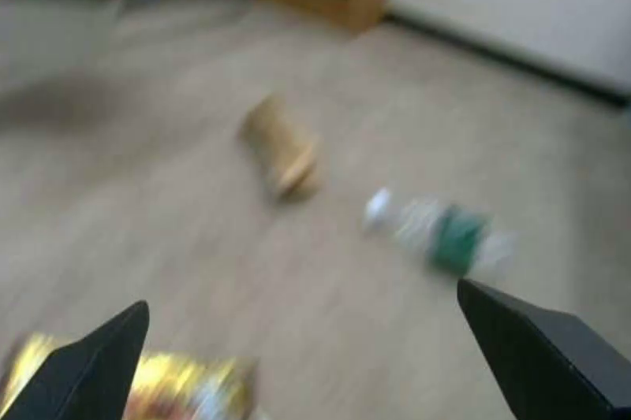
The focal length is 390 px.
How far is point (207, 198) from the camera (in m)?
0.53
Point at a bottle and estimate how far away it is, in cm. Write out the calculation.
Pixel: (453, 236)
Opposite edges: (366, 207), (506, 259)
Size in pixels = sqrt((506 - 366)**2 + (259 - 207)**2) = 149 px
Physical size ~ 20.0 cm
Distance from the camera = focal length * physical size / size in pixels = 390 * 20.0 / 149 = 52.3 cm
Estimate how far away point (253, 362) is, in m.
0.37
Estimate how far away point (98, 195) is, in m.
0.50
